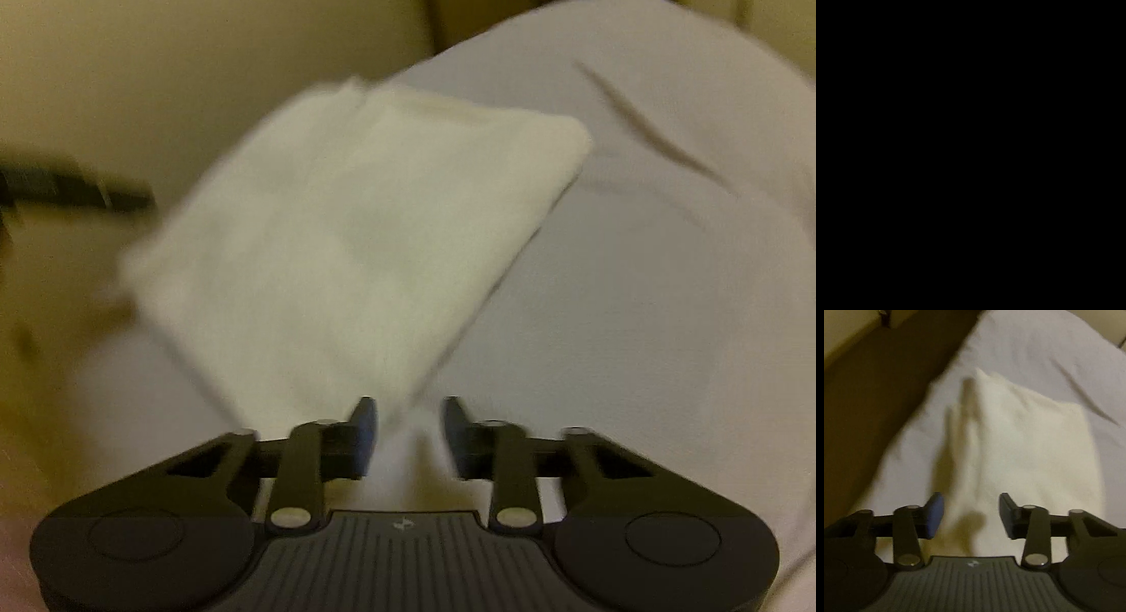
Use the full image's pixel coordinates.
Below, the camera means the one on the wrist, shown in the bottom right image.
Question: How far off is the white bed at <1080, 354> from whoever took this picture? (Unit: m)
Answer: around 0.564m

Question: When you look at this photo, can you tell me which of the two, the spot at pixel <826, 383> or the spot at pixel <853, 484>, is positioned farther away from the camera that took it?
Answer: the spot at pixel <826, 383>

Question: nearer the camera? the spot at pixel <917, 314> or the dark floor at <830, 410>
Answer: the dark floor at <830, 410>

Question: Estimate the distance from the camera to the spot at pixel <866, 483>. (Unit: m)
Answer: around 0.790m

